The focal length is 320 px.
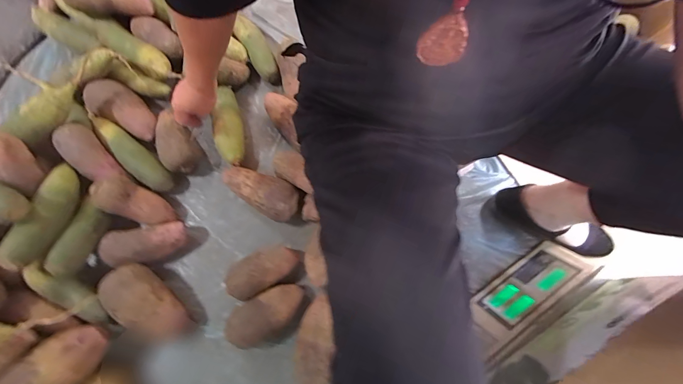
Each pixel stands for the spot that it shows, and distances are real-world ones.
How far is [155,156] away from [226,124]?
0.16m

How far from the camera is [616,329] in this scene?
0.40 m

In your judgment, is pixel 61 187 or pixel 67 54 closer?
pixel 61 187

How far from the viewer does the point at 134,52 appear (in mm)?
679

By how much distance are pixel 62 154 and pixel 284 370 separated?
571mm

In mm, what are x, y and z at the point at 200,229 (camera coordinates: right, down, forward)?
(-290, 77, 654)

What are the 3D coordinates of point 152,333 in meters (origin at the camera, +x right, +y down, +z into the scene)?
(-0.323, 0.242, 0.541)

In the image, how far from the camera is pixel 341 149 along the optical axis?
1.066 feet

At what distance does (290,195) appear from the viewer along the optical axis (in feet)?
1.98

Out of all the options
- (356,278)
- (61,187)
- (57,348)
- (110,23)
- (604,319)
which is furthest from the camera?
(110,23)

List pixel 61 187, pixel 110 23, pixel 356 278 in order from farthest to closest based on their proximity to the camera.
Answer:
1. pixel 110 23
2. pixel 61 187
3. pixel 356 278

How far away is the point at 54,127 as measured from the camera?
1.981ft

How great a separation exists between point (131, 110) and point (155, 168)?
14.5 centimetres

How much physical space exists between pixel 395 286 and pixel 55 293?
635mm

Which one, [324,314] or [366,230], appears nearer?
[366,230]

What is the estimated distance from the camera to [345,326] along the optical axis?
0.26 meters

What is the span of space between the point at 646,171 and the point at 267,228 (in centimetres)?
63.6

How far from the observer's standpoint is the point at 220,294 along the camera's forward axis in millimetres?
629

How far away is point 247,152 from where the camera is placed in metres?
0.71

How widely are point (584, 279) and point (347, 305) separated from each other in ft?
1.65

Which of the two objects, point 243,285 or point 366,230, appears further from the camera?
point 243,285

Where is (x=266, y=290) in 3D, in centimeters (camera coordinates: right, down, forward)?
(-13.6, 17.9, 57.5)

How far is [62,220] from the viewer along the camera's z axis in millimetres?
552
